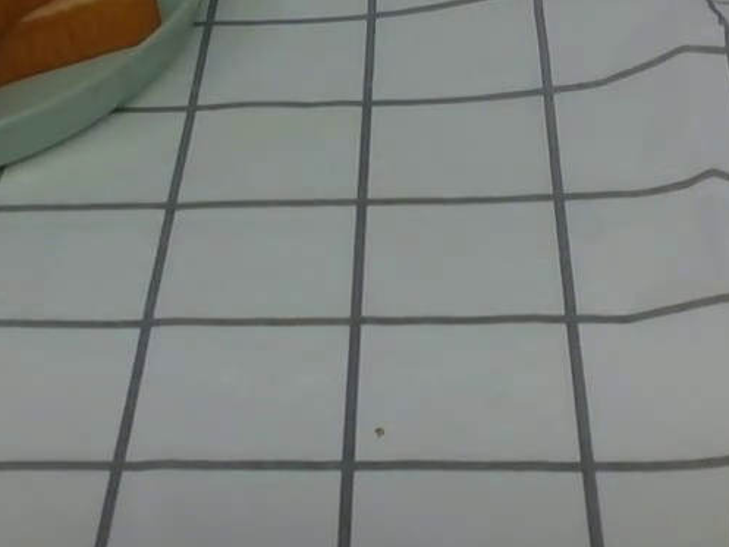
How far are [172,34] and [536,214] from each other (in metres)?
0.112

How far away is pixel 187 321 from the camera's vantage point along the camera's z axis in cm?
29.9

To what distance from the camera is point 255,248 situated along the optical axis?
0.315 m

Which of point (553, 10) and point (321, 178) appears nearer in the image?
point (321, 178)

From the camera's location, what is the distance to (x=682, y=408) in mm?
274

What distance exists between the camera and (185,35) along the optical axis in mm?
367

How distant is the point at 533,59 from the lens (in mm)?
359

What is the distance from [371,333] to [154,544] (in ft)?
0.222

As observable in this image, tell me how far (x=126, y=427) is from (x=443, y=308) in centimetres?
7.4

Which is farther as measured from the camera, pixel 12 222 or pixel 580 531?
pixel 12 222

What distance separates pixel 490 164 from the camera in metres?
0.330

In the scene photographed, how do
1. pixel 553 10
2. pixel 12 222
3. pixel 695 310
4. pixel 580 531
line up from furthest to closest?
1. pixel 553 10
2. pixel 12 222
3. pixel 695 310
4. pixel 580 531

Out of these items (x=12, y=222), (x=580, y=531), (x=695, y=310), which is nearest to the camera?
(x=580, y=531)

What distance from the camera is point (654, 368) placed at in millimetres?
282

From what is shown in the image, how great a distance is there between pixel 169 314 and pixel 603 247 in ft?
0.330

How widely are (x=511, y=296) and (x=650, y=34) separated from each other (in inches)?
4.09

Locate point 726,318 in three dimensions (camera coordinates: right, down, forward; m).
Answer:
(0.078, 0.010, 0.290)

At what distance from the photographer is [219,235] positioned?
32.0cm

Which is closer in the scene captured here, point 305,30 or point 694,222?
point 694,222

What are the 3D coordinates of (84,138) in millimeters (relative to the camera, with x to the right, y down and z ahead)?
(-74, -36, 348)

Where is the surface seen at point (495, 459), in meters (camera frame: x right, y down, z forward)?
(0.026, 0.037, 0.268)

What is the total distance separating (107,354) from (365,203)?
74mm

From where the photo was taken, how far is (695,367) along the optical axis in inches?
11.08
